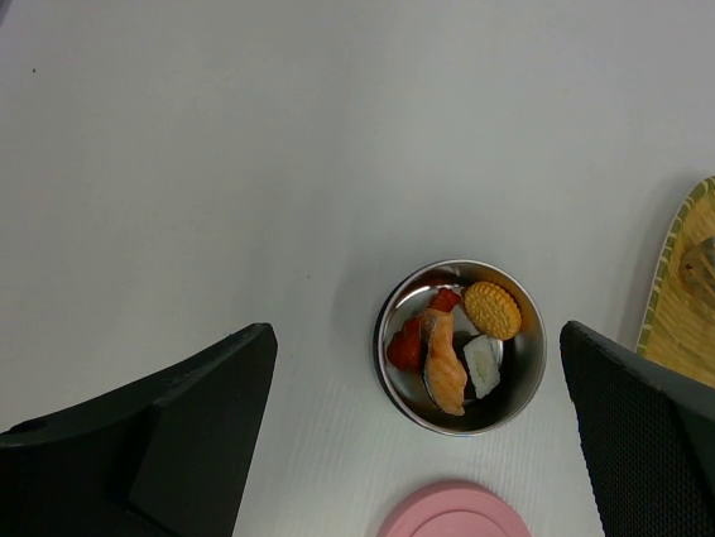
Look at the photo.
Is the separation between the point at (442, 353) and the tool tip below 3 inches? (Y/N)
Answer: N
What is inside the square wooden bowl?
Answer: The bowl is round and metallic rather than square and wooden, and it contains several food-like items.
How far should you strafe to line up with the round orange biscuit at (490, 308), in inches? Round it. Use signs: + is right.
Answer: 2
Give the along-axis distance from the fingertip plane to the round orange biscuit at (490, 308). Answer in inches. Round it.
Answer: 5
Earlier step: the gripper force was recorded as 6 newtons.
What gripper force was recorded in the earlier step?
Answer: The recorded gripper force was 6 newtons.
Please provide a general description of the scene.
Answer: A metal bowl holding several food-like items, including a round biscuit and an orange piece resembling salmon, rests on a pale surface between two dark gripper fingers. A round pink object is partly visible at the bottom edge, and part of a yellow woven basket with a green-patterned rim appears at the right edge.
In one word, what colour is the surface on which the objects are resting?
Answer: White
